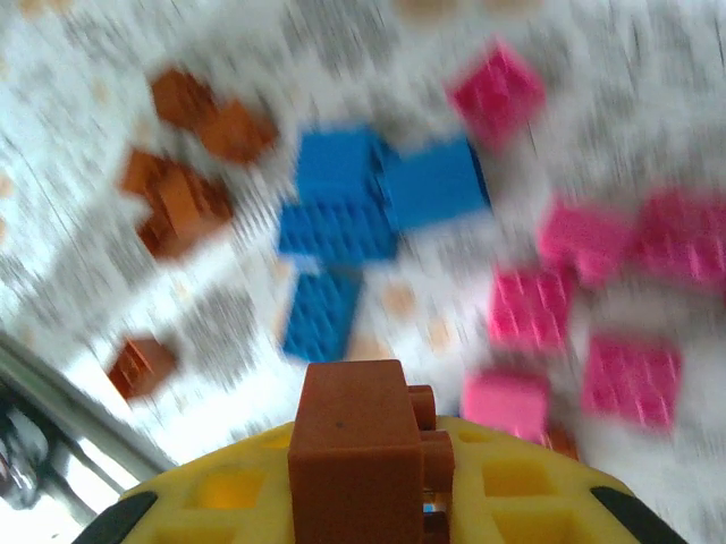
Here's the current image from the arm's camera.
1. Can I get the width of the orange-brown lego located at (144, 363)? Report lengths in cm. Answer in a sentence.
Side to side, the width of the orange-brown lego located at (144, 363) is about 4 centimeters.
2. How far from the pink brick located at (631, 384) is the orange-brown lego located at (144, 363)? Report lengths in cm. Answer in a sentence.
Measured in 3D, the distance from the orange-brown lego located at (144, 363) to the pink brick located at (631, 384) is 26 centimeters.
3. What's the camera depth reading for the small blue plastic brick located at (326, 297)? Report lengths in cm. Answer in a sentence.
The small blue plastic brick located at (326, 297) has a depth from the camera of 22 centimeters.
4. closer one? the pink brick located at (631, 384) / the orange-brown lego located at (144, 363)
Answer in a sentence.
Comparing the pink brick located at (631, 384) with the orange-brown lego located at (144, 363), the nearer to the camera is the pink brick.
